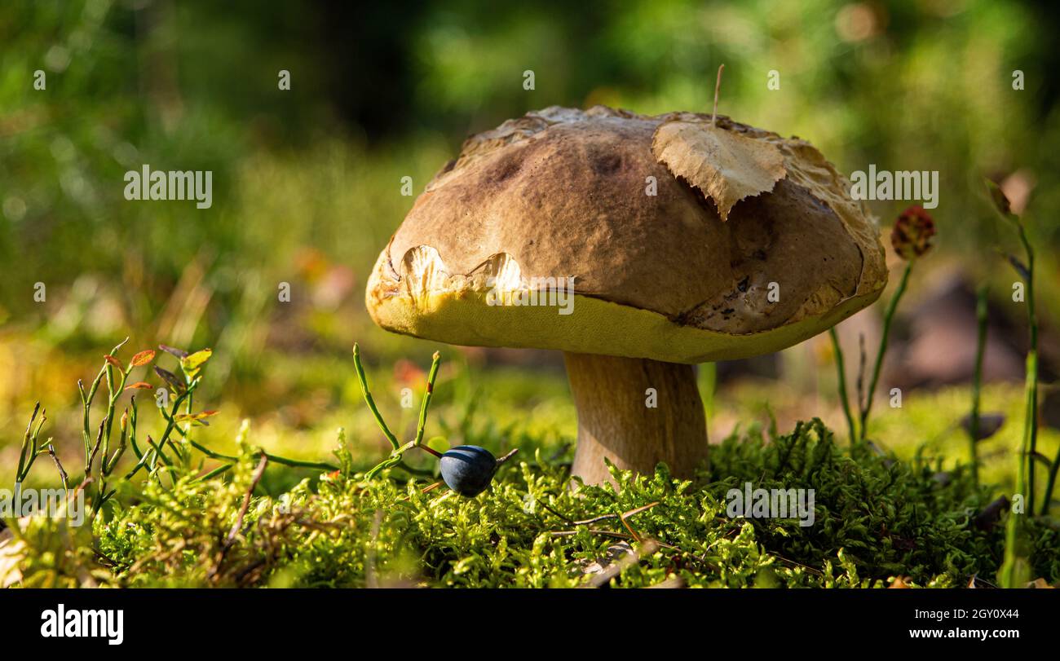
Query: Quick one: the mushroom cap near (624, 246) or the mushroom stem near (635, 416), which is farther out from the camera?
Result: Looks like the mushroom stem.
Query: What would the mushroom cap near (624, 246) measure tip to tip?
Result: Estimated 88 mm.
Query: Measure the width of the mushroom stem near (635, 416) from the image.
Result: Somewhere near 27 mm.
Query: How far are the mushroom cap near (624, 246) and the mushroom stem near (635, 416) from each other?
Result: Estimated: 48 mm.
